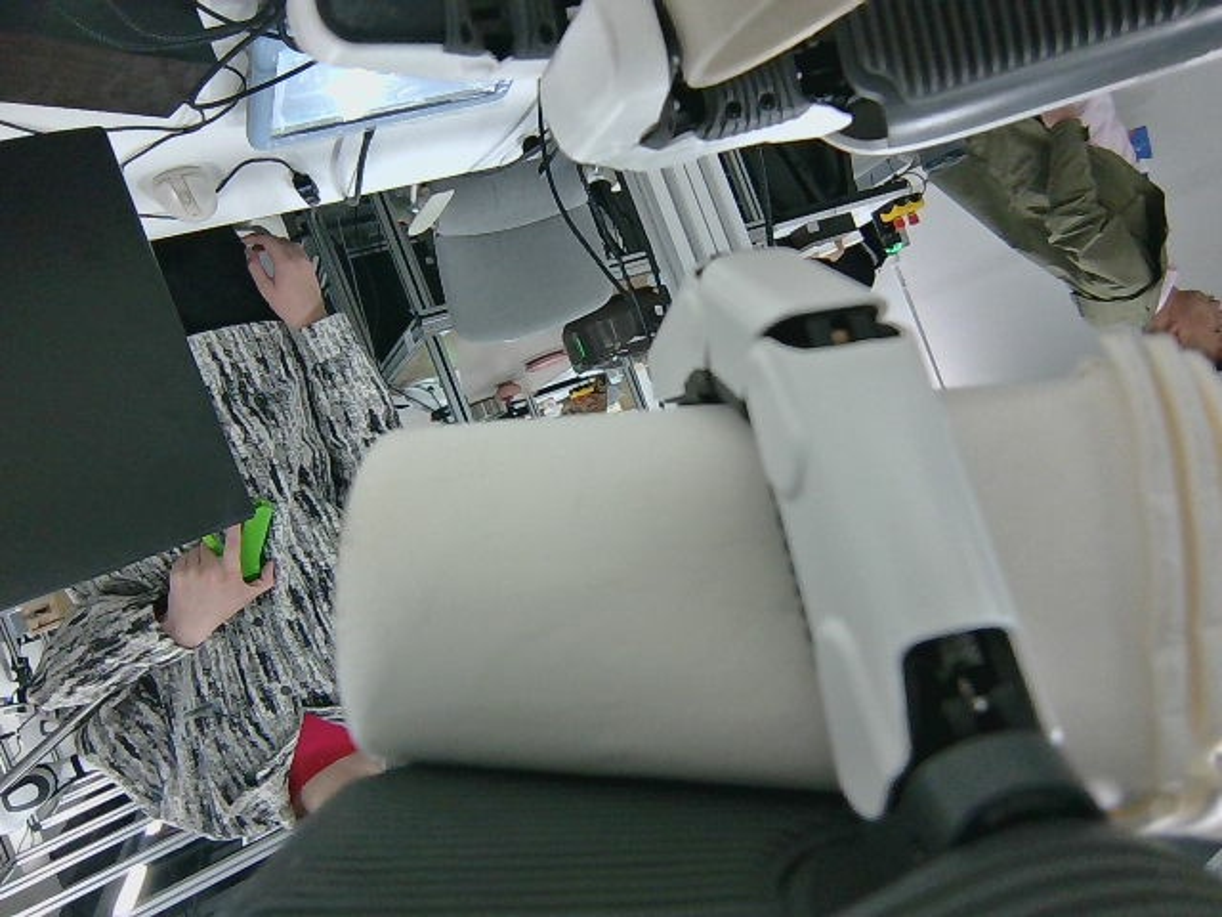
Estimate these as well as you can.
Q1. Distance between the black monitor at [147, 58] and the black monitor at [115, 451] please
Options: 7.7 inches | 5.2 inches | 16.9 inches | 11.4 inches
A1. 11.4 inches

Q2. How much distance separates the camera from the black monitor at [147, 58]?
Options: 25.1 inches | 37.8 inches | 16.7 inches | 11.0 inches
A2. 25.1 inches

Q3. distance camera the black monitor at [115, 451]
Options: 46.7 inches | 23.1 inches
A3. 23.1 inches

